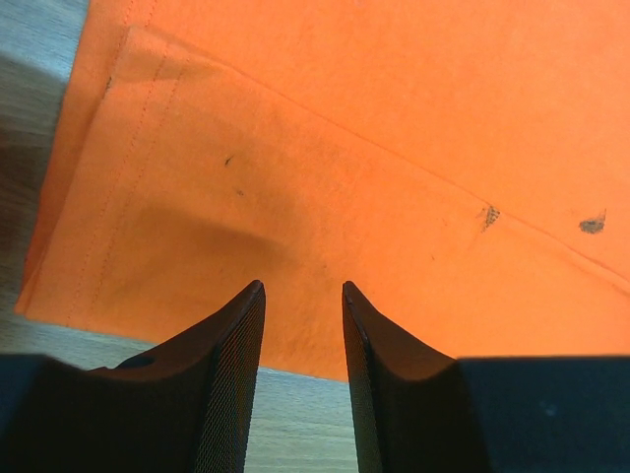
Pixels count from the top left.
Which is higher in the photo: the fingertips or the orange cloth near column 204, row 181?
the orange cloth near column 204, row 181
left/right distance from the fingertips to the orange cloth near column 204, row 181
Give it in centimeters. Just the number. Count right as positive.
-4.2
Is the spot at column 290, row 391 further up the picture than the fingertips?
no
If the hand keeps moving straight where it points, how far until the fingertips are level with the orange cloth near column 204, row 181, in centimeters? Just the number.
4.3
